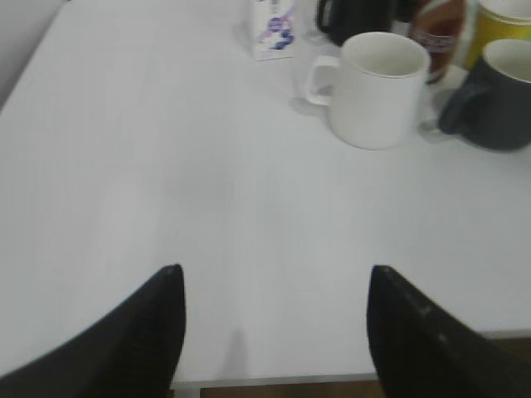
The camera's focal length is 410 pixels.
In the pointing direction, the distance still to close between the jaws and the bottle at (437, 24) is 388 mm.
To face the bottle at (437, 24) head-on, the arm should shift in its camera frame up.
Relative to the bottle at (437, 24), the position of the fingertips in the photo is lower.
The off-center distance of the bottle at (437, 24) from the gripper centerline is 184 mm right.
